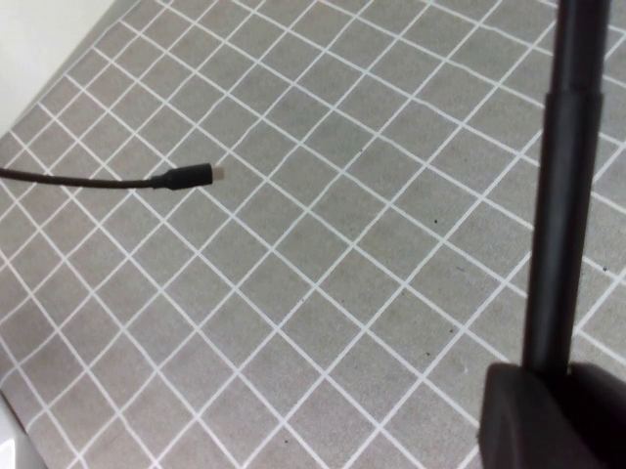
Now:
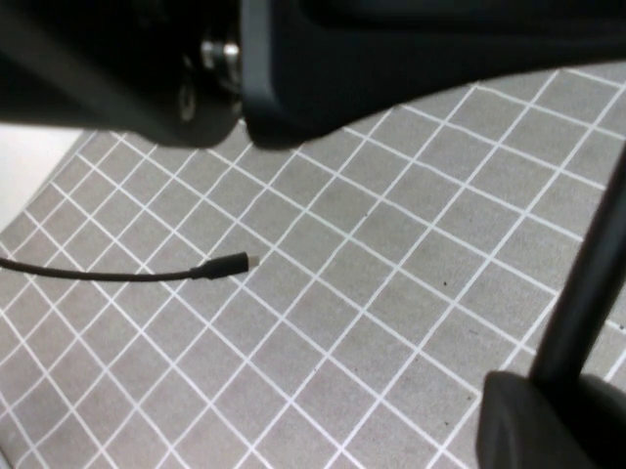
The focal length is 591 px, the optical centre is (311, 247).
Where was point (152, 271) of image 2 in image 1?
[139, 197]
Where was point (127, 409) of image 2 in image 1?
[113, 332]
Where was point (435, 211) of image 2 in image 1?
[431, 149]
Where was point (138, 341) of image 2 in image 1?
[126, 266]
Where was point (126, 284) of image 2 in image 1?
[114, 209]
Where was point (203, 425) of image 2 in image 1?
[190, 348]
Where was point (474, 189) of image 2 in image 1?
[471, 128]
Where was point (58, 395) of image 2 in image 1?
[43, 315]
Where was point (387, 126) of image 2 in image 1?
[388, 61]
